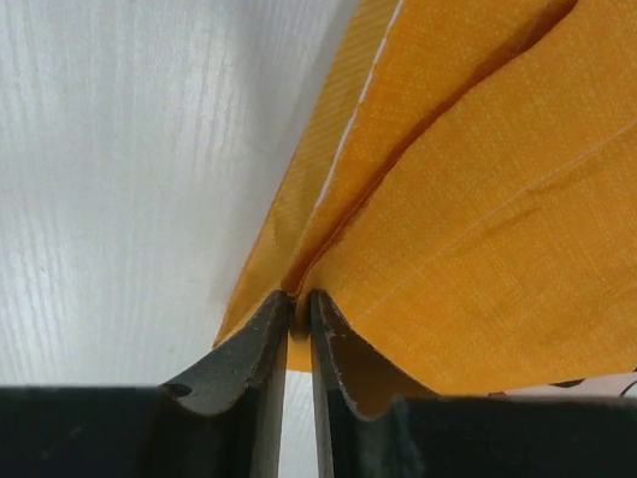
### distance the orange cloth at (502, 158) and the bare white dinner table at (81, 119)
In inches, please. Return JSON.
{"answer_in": 5.4}

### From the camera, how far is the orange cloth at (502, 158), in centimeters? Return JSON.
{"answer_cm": 15.8}

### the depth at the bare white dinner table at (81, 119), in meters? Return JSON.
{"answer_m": 0.146}

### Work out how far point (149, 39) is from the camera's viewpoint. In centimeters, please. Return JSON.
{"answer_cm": 13.3}

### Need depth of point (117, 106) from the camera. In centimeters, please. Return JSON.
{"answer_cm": 14.4}

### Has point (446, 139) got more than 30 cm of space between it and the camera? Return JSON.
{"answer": false}

